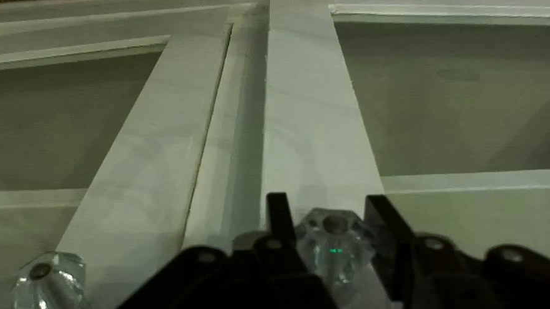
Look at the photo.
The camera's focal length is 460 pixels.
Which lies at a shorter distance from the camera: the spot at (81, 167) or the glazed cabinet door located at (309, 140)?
The glazed cabinet door located at (309, 140)
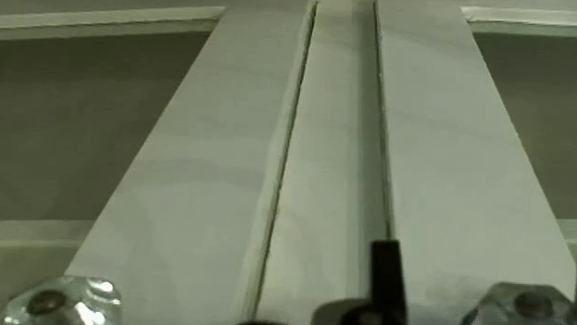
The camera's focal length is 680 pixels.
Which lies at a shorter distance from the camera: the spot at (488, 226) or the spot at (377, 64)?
The spot at (488, 226)
